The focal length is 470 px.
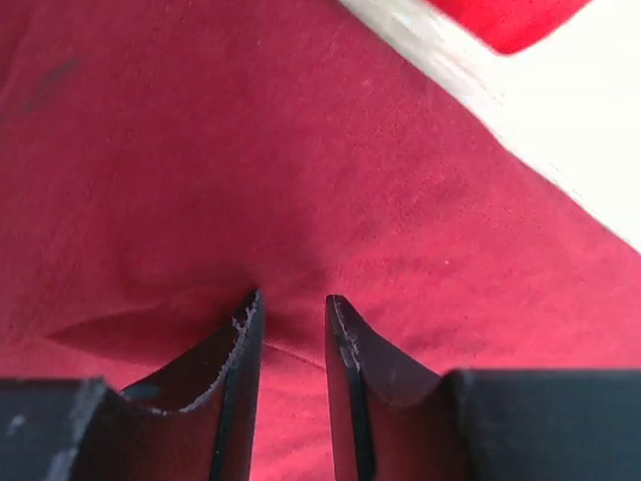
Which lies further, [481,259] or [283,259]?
[481,259]

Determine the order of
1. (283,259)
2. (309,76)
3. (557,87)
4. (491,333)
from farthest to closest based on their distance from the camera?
(491,333) > (557,87) > (283,259) > (309,76)

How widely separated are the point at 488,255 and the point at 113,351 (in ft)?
0.450

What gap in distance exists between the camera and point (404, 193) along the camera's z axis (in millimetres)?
152

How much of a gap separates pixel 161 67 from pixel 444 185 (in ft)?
0.313

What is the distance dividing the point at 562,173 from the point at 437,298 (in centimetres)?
7.0

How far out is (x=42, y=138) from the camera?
10.2 cm

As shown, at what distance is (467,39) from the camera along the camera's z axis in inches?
5.47

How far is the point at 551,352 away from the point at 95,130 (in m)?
0.229

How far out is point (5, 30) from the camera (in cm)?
9.1

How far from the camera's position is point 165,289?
132mm

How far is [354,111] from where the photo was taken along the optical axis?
0.133 m

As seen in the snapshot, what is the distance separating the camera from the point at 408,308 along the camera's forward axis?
7.04 inches

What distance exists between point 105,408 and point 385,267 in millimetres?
133

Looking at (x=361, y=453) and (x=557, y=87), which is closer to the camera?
(x=361, y=453)

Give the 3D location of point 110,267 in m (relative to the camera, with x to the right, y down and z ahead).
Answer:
(-0.055, 0.007, 0.122)

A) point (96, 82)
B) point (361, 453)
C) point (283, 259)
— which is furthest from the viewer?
point (283, 259)

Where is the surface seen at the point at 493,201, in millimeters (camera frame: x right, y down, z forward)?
(62, -14, 172)

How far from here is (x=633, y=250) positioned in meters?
0.234

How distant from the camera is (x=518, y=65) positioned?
153 millimetres

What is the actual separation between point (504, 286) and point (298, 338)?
0.304ft

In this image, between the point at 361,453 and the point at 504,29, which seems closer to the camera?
the point at 361,453

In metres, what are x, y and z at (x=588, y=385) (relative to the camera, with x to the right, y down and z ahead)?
(0.019, 0.010, 0.034)
